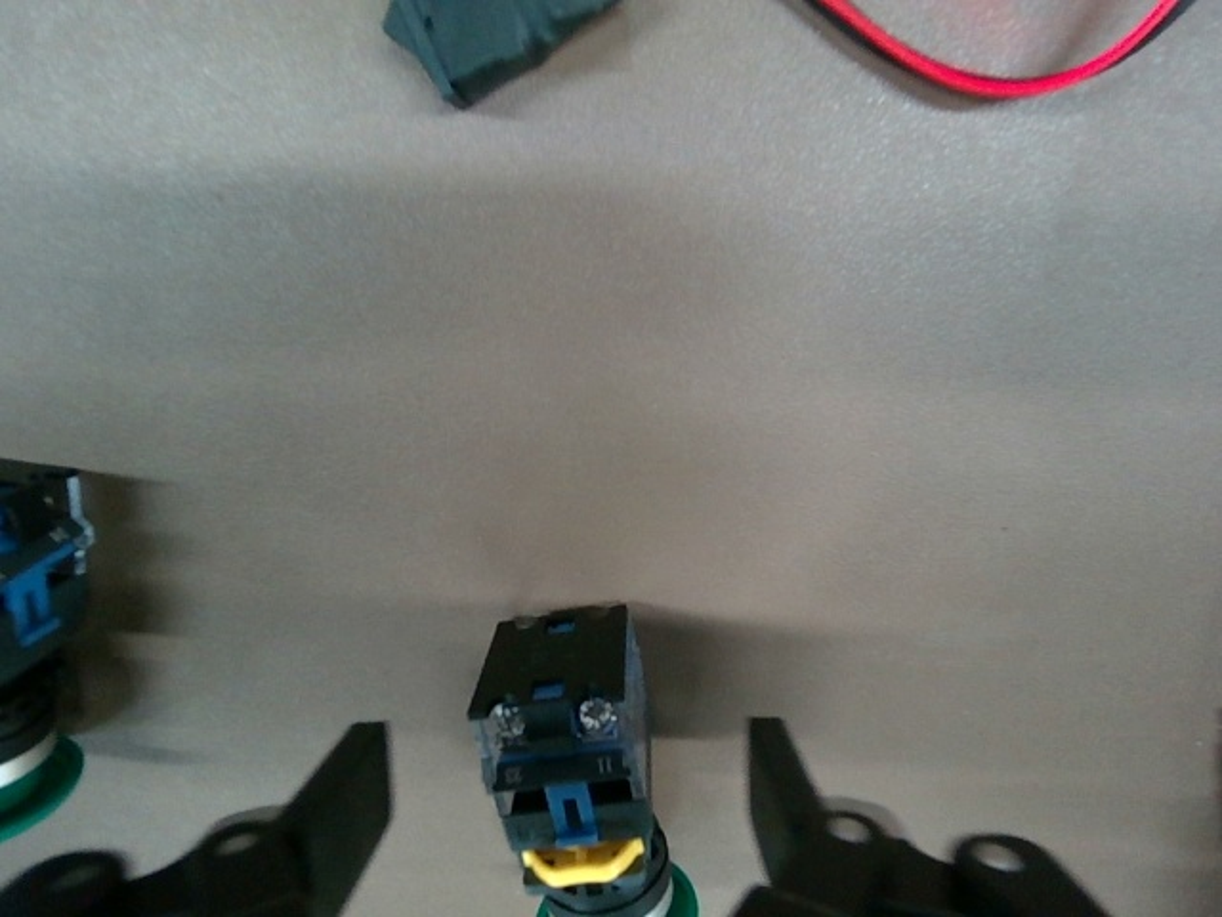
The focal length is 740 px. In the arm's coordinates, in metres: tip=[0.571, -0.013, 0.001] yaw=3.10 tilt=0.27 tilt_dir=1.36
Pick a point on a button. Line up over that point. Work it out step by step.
Button: at (558, 734)
Going straight down, the gripper lands at: (570, 746)
Gap right in the picture ≈ 0.001 m
Gap up in the picture ≈ 0.022 m
Picture right, in the arm's axes = (cos(yaw), sin(yaw)) = (cos(3.10), sin(3.10)) = (-0.999, 0.042)
Picture up, in the arm's axes = (-sin(yaw), cos(yaw)) = (-0.042, -0.999)
Move = gap right × picture right + gap up × picture up = 0.001 × (-0.999, 0.042) + 0.022 × (-0.042, -0.999) = (-0.002, -0.022) m
Target = tip + move = (0.571, -0.013) + (-0.002, -0.022) = (0.569, -0.035) m
Length of the move = √((-0.002)² + (-0.022)²) = 0.022 m
Lined up before the move (within 0.02 m)? 0.022 ≥ 0.02, so no
